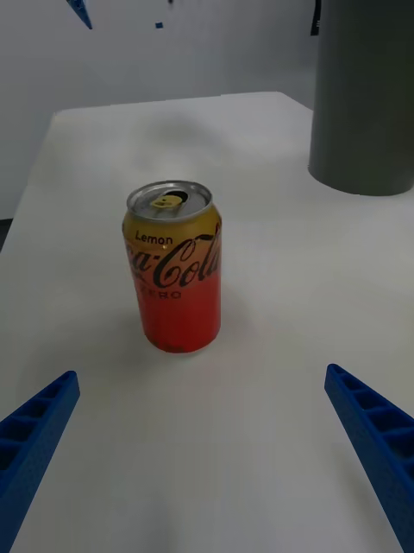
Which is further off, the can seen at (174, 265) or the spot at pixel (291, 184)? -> The spot at pixel (291, 184)
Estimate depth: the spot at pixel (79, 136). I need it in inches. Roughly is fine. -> 27 inches
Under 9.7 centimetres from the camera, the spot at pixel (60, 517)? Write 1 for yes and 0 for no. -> 0
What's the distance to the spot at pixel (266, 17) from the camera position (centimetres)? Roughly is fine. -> 142 centimetres
